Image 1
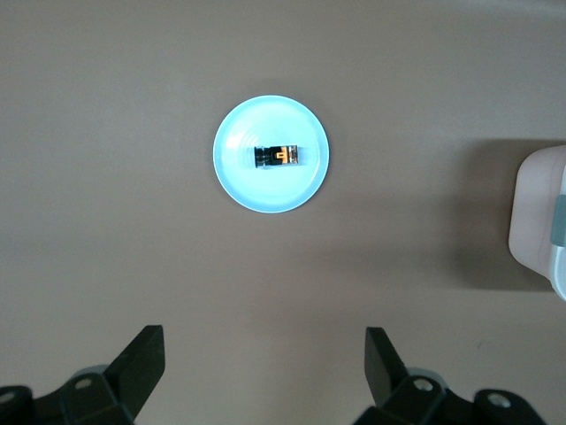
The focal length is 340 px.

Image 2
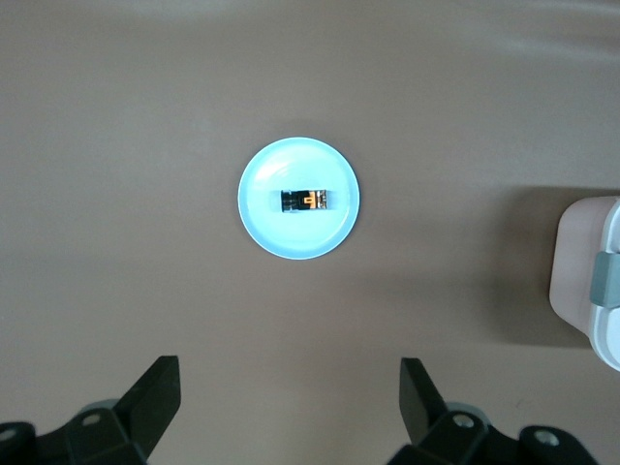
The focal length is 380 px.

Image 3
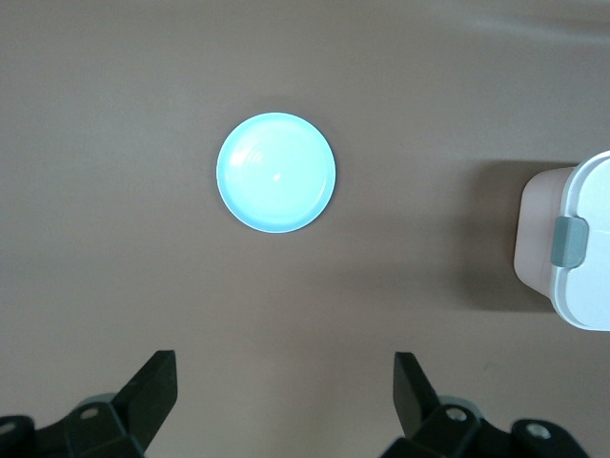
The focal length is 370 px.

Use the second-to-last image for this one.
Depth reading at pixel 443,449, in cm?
Around 9.1 cm.
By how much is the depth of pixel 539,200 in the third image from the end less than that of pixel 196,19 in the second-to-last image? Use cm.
7.6 cm.
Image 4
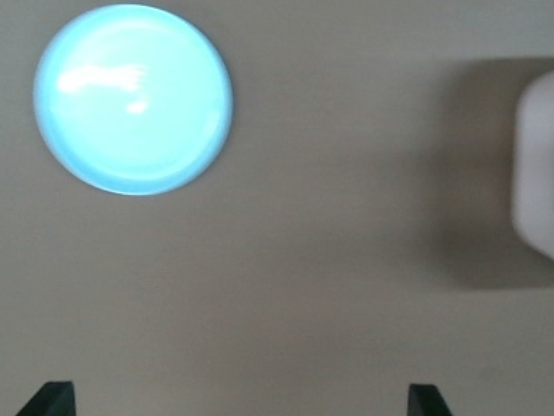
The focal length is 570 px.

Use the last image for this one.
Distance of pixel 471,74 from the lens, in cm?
Around 60.4 cm.
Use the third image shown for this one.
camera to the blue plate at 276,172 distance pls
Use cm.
Around 59.1 cm.
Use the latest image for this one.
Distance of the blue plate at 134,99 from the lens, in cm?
Around 56.8 cm.
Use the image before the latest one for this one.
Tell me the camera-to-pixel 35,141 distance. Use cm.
Around 58.0 cm.
